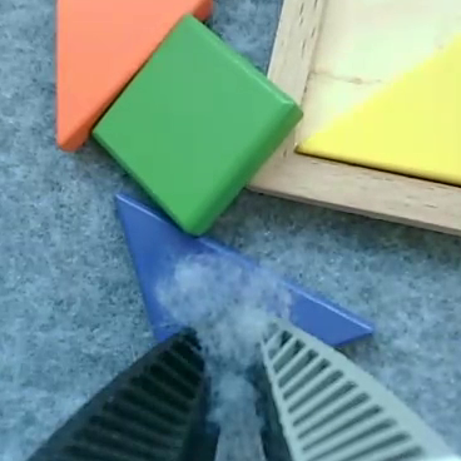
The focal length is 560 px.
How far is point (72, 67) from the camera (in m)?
0.13
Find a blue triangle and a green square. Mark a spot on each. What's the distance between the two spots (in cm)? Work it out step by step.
Blue triangle: at (160, 244), depth ≈ 12.4 cm
Green square: at (199, 119), depth ≈ 11.9 cm
Gap in the image plane ≈ 2.8 cm
Depth gap = 12.4 - 11.9 = 0.5 cm
Total distance = √(gap in the image plane² + depth gap²) = √(2.8² + 0.5²) = 2.8 cm
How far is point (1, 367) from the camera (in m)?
0.13
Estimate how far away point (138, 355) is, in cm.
12.9
